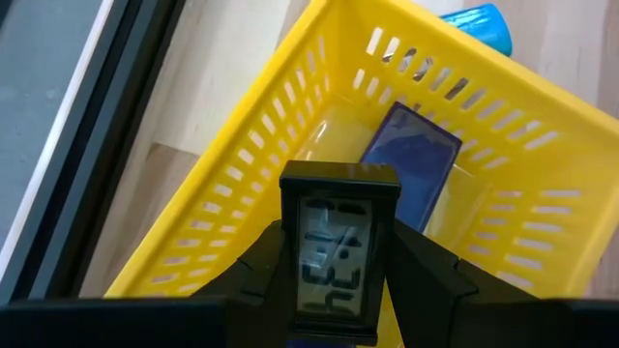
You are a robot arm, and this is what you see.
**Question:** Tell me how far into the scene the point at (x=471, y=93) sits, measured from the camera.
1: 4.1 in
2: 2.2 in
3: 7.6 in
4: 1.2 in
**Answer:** 1: 4.1 in

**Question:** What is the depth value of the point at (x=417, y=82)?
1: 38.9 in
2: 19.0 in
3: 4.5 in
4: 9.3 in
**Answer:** 3: 4.5 in

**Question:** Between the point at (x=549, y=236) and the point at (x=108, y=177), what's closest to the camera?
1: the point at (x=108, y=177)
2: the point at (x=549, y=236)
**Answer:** 2: the point at (x=549, y=236)

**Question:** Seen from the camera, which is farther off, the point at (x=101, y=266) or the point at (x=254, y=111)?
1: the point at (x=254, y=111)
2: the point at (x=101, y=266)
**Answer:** 2: the point at (x=101, y=266)

